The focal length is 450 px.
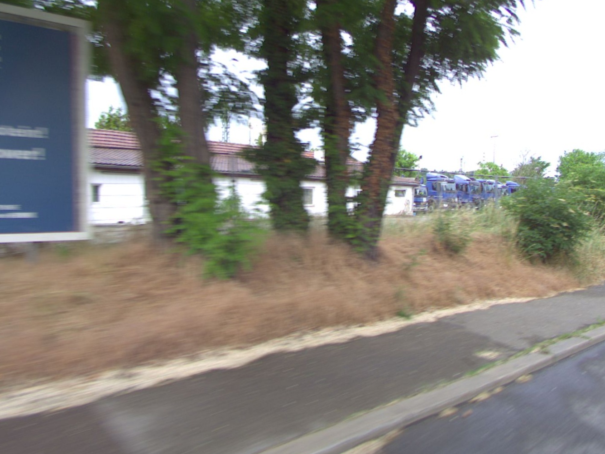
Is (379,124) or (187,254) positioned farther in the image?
(379,124)

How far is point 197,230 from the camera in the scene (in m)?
5.26

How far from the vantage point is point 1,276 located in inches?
198

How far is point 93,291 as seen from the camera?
15.4 feet

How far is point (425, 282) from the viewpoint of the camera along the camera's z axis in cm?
743

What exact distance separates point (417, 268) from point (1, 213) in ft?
20.8

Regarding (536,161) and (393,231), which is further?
(536,161)

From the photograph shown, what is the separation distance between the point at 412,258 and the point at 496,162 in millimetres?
52899

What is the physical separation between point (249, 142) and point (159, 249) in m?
2.88

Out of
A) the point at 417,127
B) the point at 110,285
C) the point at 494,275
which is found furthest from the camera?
the point at 494,275

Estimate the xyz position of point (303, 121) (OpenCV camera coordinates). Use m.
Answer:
(0.01, -1.67, 7.38)

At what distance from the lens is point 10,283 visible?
4732mm

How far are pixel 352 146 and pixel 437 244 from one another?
3327mm

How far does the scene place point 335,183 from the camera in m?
7.36

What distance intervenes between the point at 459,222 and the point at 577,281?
2.84 metres

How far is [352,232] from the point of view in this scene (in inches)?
290

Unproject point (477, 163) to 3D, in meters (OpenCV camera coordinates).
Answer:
(21.92, -7.70, 56.17)

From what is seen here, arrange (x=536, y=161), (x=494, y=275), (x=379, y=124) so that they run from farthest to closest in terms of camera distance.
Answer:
(x=536, y=161) → (x=494, y=275) → (x=379, y=124)

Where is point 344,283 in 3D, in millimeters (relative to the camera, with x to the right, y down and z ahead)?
(605, 784, 6494)

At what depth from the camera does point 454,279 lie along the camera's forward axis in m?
7.51

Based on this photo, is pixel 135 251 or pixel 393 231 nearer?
pixel 135 251

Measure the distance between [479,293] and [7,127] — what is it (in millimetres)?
7528

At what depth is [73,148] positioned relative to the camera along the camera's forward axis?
5975 millimetres
